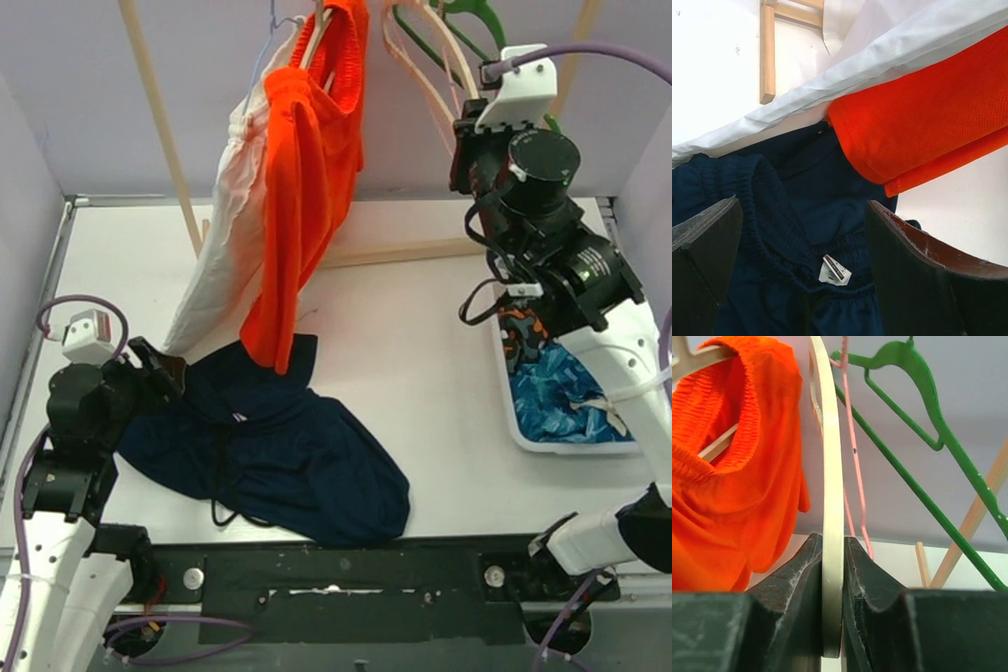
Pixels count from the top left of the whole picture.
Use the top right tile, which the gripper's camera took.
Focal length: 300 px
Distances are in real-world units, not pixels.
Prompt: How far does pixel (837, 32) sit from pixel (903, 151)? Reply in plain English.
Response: Just about 22.4 centimeters.

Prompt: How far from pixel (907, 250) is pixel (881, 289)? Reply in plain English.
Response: The distance is about 3.8 centimeters.

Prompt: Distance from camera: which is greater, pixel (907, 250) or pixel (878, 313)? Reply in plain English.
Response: My answer is pixel (878, 313).

